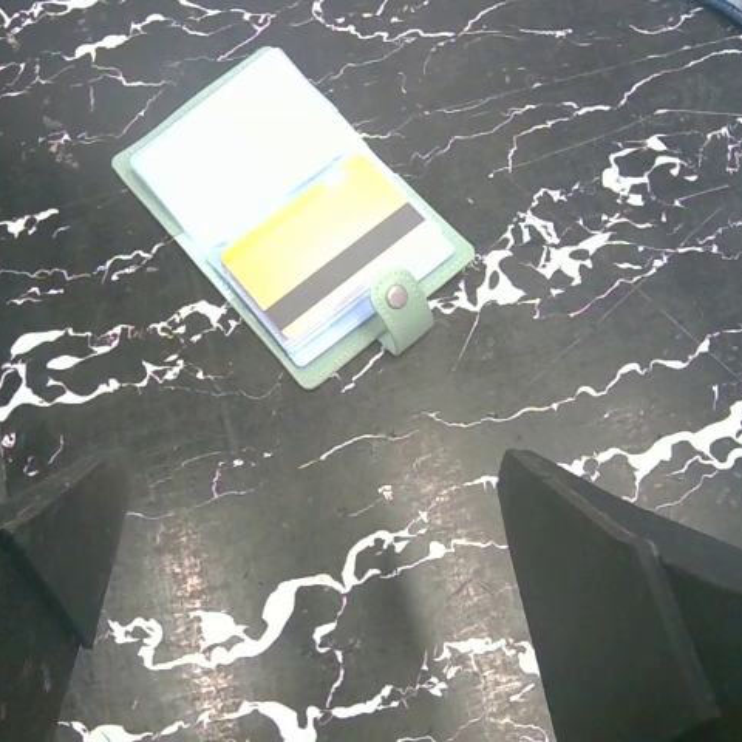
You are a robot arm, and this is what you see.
### need to line the fingers up with the yellow credit card located at (350, 231), which way, left or right?
(a) left
(b) right
b

### Is the yellow credit card located at (350, 231) beyond where the jaws end up after a 10 cm advance along their pointing direction?
(a) No
(b) Yes
b

### Robot, how far forward along the tool axis is the mint-green cover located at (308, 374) from your fingertips?
(a) 6.5 cm
(b) 19.5 cm
(c) 11.2 cm
(d) 33.9 cm
c

